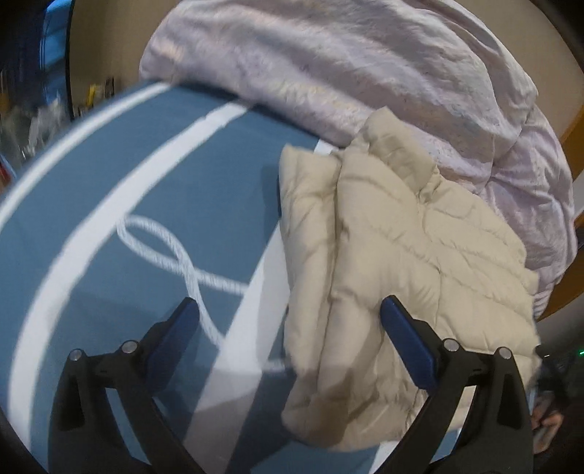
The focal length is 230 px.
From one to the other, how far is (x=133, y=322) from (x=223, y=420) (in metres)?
0.08

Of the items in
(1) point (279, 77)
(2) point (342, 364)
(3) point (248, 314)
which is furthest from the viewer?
(1) point (279, 77)

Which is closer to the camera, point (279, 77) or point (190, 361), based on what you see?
point (190, 361)

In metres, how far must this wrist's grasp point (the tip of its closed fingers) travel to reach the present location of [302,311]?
0.02

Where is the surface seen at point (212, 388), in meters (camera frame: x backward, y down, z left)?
(-0.106, 0.089, 0.046)

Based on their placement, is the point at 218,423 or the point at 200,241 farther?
the point at 200,241

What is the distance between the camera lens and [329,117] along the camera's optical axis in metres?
0.25

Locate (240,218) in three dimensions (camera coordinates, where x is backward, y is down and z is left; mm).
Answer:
(-174, -15, 39)

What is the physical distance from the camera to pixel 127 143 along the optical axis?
169mm

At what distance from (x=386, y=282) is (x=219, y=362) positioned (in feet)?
0.36

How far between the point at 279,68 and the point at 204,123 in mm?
119

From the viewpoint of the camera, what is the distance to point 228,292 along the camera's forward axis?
14.1 cm

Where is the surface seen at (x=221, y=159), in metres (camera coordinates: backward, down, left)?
(-0.200, -0.075, 0.066)

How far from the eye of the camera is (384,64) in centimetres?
20.7

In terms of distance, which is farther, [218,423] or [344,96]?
[344,96]

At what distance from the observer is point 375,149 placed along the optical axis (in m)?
0.17

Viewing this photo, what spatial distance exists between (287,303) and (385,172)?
12.6 centimetres

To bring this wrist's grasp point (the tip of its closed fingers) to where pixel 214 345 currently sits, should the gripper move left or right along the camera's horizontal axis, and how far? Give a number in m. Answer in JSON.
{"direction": "left", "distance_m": 0.046}

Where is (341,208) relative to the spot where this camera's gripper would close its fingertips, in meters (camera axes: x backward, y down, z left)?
(-0.009, -0.053, -0.032)

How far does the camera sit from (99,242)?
0.12 meters

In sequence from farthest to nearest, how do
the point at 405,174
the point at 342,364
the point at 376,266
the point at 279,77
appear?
the point at 279,77 > the point at 405,174 > the point at 376,266 > the point at 342,364

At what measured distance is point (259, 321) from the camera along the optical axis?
0.14 m

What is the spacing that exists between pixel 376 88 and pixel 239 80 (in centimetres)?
17.7

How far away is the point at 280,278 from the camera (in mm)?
160

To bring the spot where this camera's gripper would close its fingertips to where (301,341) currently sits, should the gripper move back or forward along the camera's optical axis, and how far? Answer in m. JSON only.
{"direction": "back", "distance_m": 0.027}

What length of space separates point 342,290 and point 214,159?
165 millimetres

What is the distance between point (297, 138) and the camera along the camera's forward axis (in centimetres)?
26.2
